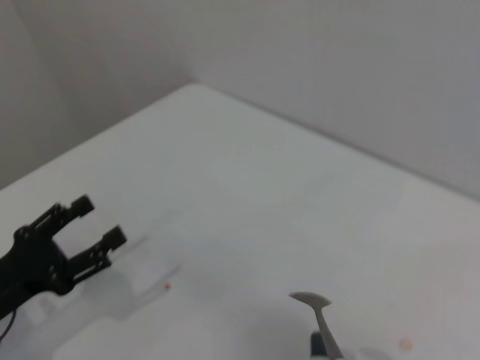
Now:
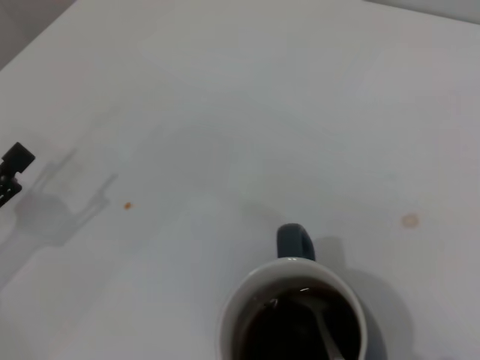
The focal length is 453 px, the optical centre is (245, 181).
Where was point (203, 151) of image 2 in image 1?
[244, 258]
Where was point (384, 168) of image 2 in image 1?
[392, 304]
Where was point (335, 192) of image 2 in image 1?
[351, 315]
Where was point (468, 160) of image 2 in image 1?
[459, 311]
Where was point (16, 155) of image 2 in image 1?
[114, 235]
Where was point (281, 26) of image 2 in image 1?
[319, 170]
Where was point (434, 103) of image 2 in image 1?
[436, 259]
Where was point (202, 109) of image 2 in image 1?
[247, 222]
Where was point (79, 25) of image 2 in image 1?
[152, 132]
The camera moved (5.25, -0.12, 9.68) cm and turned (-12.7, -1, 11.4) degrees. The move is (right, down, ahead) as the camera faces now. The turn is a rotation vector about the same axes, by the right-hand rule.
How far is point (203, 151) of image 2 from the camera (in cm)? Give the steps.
Same point in image 1: (244, 258)
Lens distortion: small
With the camera's turn undone = (244, 258) rotated by (12.7, 1, -11.4) degrees = (257, 155)
Disparity in x = 257 - 203 = 54 px
Pixels from centre = 257 - 245 = 12 px
Depth = (focal length * move right - pixels from centre * move ahead) / disparity = (453 * 5.25 - 12 * 9.68) / 54 = (2378.25 - 116.16) / 54 = 2262.09 / 54 = 41.9 cm
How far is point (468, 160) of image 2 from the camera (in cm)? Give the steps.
Same point in image 1: (459, 311)
Lens distortion: small
With the camera's turn undone = (459, 311) rotated by (12.7, 1, -11.4) degrees = (474, 164)
Disparity in x = 474 - 468 = 6 px, too small to triangulate
Depth by eye ~ 33.9 cm
